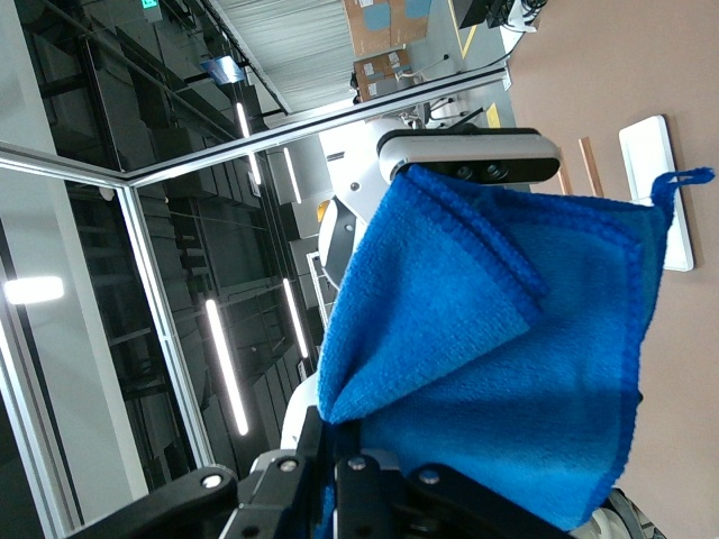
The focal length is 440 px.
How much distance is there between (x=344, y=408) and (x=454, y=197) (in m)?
0.08

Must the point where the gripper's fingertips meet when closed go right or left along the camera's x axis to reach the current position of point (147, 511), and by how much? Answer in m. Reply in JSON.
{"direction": "left", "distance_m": 0.038}

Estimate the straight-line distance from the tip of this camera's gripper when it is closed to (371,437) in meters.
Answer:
0.03

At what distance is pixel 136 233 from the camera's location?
1.20 m

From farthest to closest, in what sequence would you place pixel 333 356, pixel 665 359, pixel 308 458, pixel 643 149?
pixel 665 359
pixel 643 149
pixel 333 356
pixel 308 458

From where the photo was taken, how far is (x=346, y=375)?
0.470ft

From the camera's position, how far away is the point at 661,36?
1.959ft

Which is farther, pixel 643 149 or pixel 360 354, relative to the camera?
pixel 643 149

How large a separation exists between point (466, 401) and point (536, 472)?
0.114 ft

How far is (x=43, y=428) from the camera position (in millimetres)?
873

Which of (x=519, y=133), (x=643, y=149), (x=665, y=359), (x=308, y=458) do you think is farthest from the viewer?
(x=665, y=359)

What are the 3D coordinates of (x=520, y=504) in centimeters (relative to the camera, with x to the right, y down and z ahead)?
(5.6, 8.3, 15.4)

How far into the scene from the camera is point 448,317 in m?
0.14

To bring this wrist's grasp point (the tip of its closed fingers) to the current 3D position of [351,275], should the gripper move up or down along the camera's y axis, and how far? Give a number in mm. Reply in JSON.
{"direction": "up", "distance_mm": 58}

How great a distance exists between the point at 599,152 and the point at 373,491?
0.89 m

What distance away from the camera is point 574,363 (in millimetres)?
154

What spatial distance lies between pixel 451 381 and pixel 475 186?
68 mm

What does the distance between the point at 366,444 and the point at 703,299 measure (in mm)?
717

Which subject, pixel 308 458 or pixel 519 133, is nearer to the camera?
pixel 308 458

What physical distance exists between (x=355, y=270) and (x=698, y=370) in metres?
0.79

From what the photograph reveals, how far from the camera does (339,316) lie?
14.3 cm

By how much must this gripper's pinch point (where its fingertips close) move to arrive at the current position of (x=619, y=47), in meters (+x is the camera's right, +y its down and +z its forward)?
(0.423, -0.418, 0.525)

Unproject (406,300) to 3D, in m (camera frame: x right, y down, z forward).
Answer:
(0.015, 0.010, 0.145)

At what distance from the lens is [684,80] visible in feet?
1.89

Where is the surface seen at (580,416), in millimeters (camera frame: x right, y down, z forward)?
(76, 51, 151)

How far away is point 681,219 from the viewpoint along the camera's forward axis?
643 millimetres

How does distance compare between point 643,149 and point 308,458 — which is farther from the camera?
point 643,149
